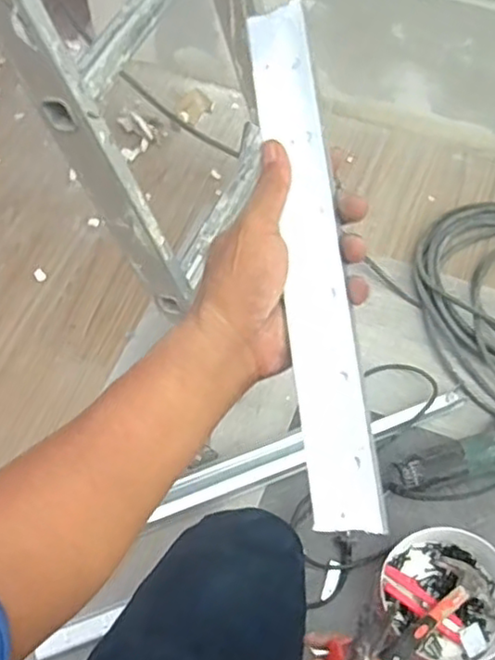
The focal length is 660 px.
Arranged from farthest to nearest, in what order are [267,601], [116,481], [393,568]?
1. [393,568]
2. [267,601]
3. [116,481]

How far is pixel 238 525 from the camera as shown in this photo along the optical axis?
2.477 feet

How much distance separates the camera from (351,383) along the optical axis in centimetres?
38.5

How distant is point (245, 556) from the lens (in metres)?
0.700

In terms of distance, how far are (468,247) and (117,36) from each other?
0.726 metres

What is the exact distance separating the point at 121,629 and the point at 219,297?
1.383 ft

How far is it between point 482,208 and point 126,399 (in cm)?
101.6

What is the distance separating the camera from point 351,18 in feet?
3.980

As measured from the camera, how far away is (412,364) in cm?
107.2

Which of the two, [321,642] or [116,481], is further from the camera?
[321,642]

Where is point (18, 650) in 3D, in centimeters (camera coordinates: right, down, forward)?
(-14.1, 19.5, 38.1)

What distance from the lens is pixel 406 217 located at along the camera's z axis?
123.7 cm

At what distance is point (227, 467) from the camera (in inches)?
37.35

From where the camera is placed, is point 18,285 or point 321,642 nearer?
point 321,642

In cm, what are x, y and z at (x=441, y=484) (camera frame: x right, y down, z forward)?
(27.8, 22.2, 92.8)

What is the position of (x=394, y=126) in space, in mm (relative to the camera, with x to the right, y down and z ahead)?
(283, -383, 1345)

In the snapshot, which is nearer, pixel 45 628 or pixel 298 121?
pixel 45 628

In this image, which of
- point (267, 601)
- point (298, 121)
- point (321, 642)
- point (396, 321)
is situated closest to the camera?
point (298, 121)

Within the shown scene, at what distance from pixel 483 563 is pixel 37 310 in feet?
2.647

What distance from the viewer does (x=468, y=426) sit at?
100.6 centimetres

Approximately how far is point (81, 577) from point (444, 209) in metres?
1.029

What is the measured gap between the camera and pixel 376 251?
46.98 inches

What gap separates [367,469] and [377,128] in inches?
44.13
